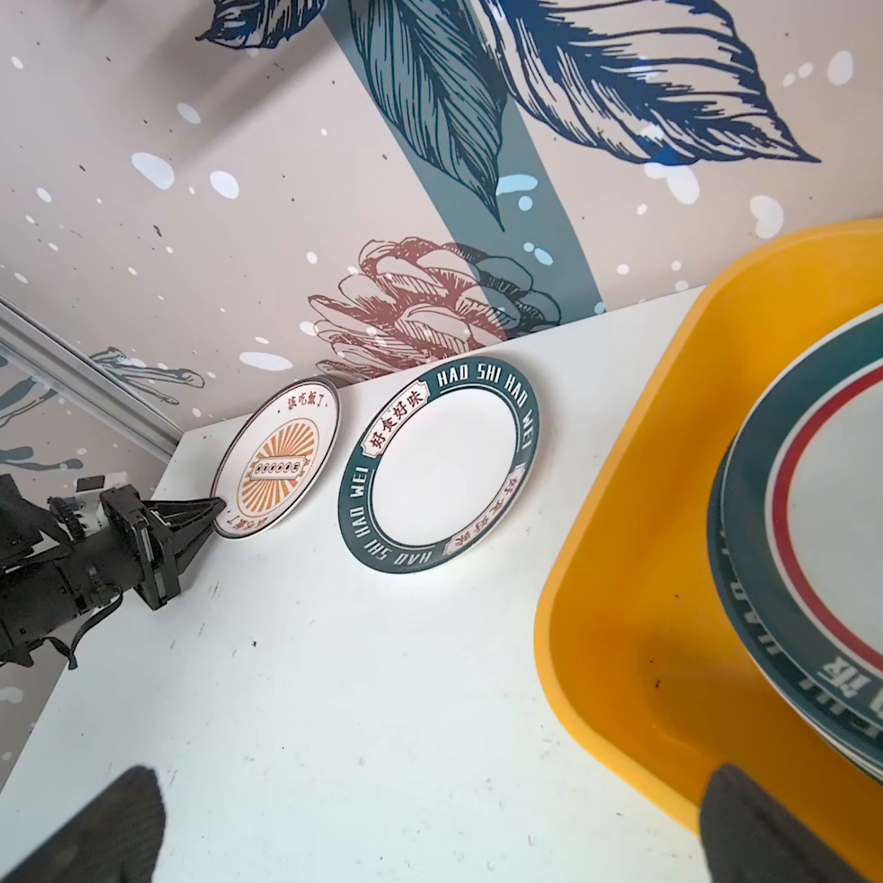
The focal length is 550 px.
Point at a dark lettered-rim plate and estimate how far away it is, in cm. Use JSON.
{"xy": [436, 463], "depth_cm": 42.7}
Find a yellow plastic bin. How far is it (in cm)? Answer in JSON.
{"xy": [608, 591], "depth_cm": 26.3}
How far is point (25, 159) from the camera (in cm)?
46.7
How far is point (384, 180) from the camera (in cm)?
39.9
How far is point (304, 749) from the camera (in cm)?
36.9
